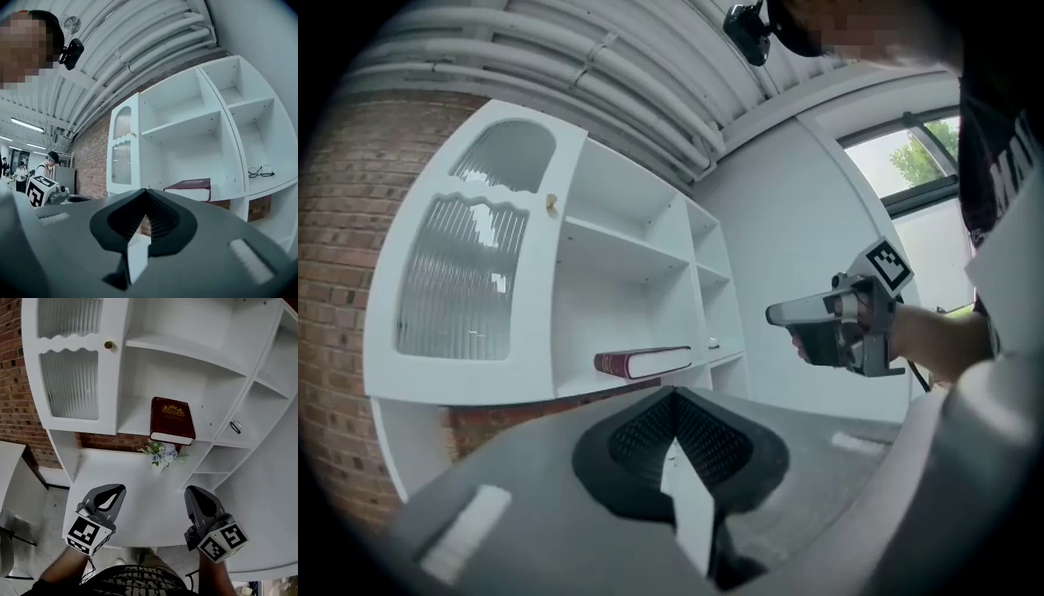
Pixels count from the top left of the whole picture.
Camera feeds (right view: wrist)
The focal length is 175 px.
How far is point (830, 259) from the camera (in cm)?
68.0
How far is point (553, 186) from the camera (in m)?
0.268
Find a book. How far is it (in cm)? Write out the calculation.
Location: (642, 362)
Edge pixels: (641, 349), (644, 379)
Size in pixels = √((644 − 641)² + (379 − 349)²) = 30 px
Physical size ≈ 5.6 cm
Distance = focal length × physical size ÷ size in pixels = 175 × 5.6 ÷ 30 = 32.7 cm
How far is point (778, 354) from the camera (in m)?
0.806
